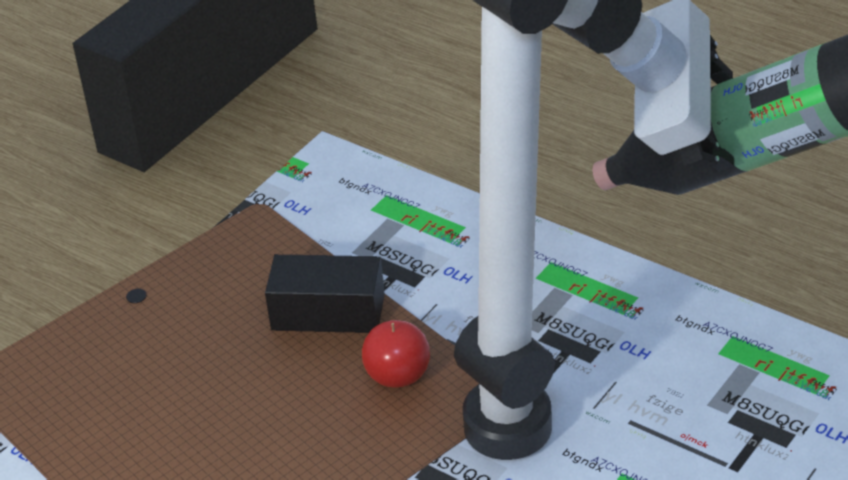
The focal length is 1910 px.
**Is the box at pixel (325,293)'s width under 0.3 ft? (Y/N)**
Y.

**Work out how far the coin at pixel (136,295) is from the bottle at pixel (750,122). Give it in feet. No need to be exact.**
~2 ft.

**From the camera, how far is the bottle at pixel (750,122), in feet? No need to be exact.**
~6 ft.

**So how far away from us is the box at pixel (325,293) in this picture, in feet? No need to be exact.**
~6 ft.

